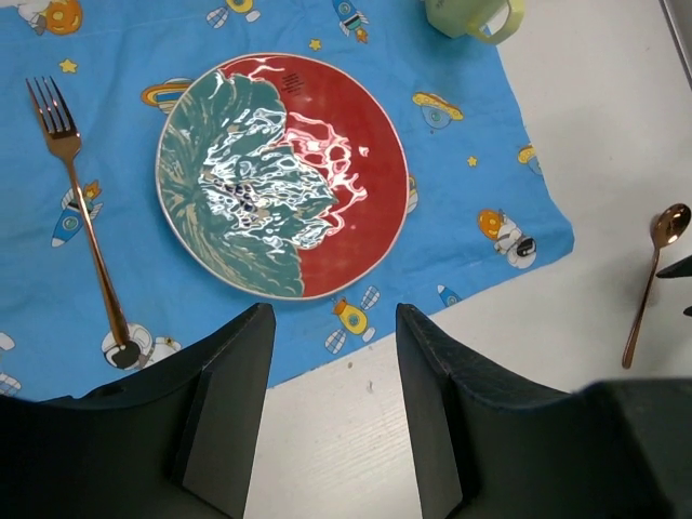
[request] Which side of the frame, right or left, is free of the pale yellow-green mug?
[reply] left
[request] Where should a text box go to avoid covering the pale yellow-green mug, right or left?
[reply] left
